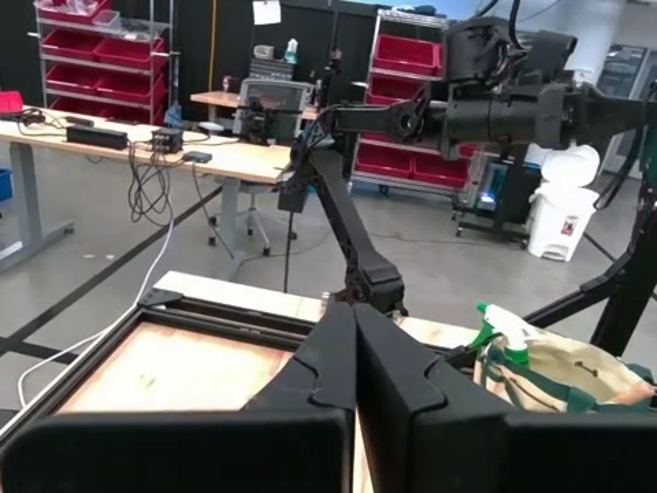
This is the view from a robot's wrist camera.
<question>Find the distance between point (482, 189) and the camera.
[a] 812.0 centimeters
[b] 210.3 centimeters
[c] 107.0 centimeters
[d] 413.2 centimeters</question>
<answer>[d] 413.2 centimeters</answer>
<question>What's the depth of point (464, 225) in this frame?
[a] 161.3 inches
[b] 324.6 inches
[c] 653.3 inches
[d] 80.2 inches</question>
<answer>[a] 161.3 inches</answer>
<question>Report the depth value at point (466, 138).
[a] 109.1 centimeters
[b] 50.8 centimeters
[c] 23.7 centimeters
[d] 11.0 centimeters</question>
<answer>[b] 50.8 centimeters</answer>
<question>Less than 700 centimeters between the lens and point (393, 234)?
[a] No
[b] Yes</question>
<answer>[b] Yes</answer>
